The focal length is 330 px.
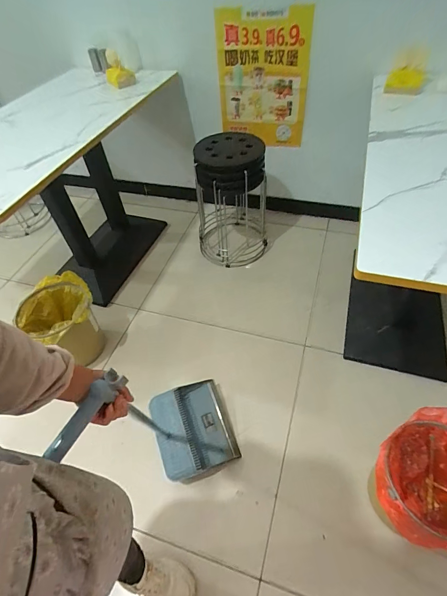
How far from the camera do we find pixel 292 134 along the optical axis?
154.2cm

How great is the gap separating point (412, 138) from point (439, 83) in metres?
0.439

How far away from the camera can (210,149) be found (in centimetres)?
138.2

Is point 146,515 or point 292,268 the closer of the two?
point 146,515

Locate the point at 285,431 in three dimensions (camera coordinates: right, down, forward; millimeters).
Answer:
(222, 482, 1192)

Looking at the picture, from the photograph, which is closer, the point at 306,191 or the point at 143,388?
the point at 143,388

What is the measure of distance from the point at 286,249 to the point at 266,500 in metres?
1.118

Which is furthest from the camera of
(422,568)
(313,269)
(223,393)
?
(313,269)

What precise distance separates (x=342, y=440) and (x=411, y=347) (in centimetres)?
47.7

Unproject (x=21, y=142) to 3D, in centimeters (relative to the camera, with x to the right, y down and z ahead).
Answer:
(-75.6, -58.5, 124.2)

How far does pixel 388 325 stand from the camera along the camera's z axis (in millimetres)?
1295

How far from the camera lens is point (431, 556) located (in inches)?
35.50

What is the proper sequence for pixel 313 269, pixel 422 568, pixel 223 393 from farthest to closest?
pixel 313 269 → pixel 223 393 → pixel 422 568

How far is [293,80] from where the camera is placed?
4.541 ft

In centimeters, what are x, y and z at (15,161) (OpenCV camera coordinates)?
(-75.9, -49.8, 120.9)

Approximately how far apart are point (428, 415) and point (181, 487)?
74.8cm

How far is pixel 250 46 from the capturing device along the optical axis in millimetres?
1374

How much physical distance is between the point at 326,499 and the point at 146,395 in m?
0.742

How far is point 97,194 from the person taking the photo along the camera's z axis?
2014 mm

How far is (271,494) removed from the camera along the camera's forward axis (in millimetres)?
1030

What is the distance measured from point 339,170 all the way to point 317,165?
0.114 m

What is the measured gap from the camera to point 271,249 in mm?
1724
